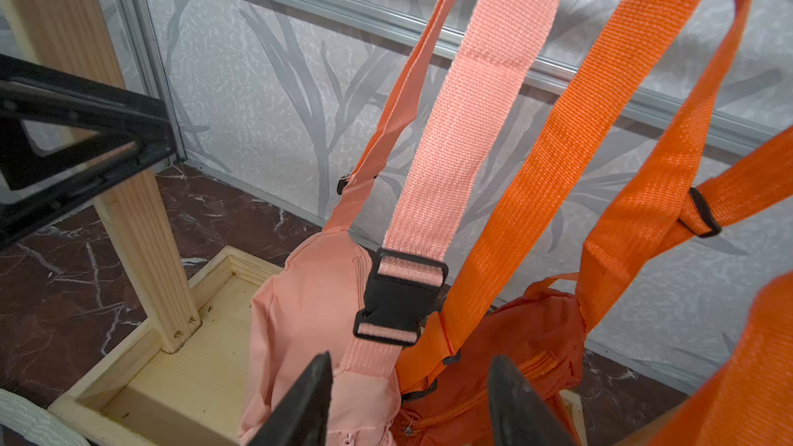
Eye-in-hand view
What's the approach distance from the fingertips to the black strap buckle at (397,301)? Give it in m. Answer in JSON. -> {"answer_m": 0.070}
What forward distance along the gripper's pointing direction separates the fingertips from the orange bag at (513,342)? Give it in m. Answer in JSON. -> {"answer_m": 0.185}
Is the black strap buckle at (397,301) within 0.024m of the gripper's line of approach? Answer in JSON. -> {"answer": false}
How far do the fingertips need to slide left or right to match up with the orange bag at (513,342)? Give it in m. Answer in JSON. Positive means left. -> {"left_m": -0.123}
